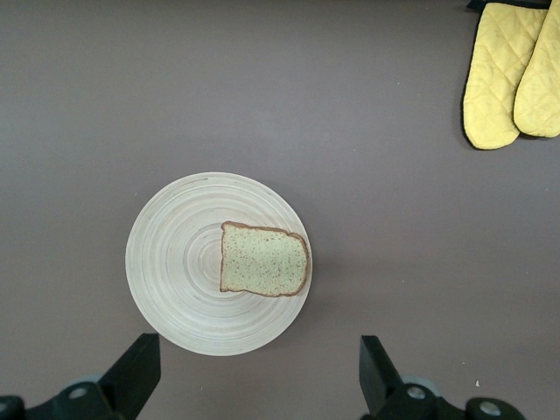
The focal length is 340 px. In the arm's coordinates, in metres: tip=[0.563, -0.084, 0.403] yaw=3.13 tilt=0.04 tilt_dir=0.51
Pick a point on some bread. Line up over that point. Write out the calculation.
Bread: pixel (265, 260)
Going straight down, the gripper lands at: (283, 228)
Gap right in the image ≈ -0.029 m
Gap up in the image ≈ -0.048 m
Image right, in the arm's axes = (cos(yaw), sin(yaw)) = (cos(3.13), sin(3.13)) = (-1.000, 0.012)
Image up, in the arm's axes = (-sin(yaw), cos(yaw)) = (-0.012, -1.000)
Move = gap right × image right + gap up × image up = -0.029 × (-1.000, 0.012) + (-0.048) × (-0.012, -1.000) = (0.030, 0.048) m
Goal = tip + move = (0.563, -0.084) + (0.030, 0.048) = (0.593, -0.036) m
Length of the move = √(0.030² + 0.048²) = 0.057 m
Lined up to begin with (within 0.02 m)? 0.057 ≥ 0.02, so no
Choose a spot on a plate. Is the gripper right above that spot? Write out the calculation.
Plate: pixel (173, 247)
Going straight down, the gripper lands at: (283, 228)
Gap right in the image ≈ -0.184 m
Gap up in the image ≈ -0.031 m
Image right, in the arm's axes = (cos(yaw), sin(yaw)) = (cos(3.13), sin(3.13)) = (-1.000, 0.012)
Image up, in the arm's axes = (-sin(yaw), cos(yaw)) = (-0.012, -1.000)
Move = gap right × image right + gap up × image up = -0.184 × (-1.000, 0.012) + (-0.031) × (-0.012, -1.000) = (0.184, 0.029) m
Goal = tip + move = (0.563, -0.084) + (0.184, 0.029) = (0.747, -0.055) m
Length of the move = √(0.184² + 0.029²) = 0.186 m
Lined up (within 0.02 m)? 0.186 ≥ 0.02, so no
